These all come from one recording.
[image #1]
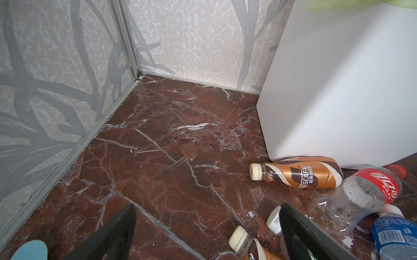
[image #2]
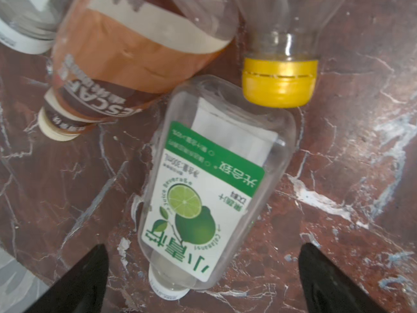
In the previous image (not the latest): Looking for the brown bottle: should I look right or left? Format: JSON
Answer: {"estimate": "right"}
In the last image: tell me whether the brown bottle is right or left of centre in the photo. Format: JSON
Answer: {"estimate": "left"}
